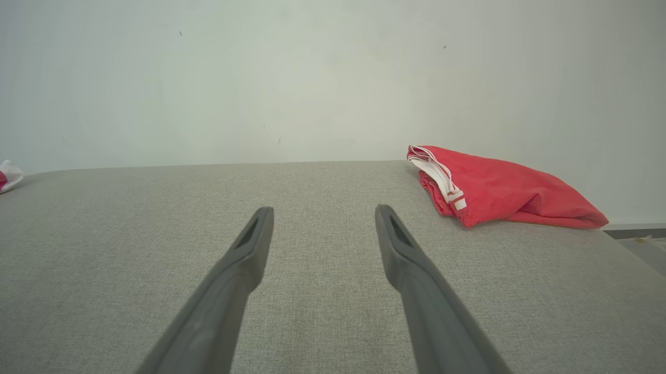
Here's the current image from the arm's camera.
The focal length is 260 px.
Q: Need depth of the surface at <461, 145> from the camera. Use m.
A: around 0.643 metres
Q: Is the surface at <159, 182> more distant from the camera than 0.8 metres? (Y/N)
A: N
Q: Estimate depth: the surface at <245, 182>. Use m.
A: around 0.402 metres
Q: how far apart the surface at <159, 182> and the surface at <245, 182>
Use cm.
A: around 14.6 centimetres
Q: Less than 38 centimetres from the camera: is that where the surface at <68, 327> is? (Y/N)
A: Y
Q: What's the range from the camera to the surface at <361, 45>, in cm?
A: around 54.6 centimetres
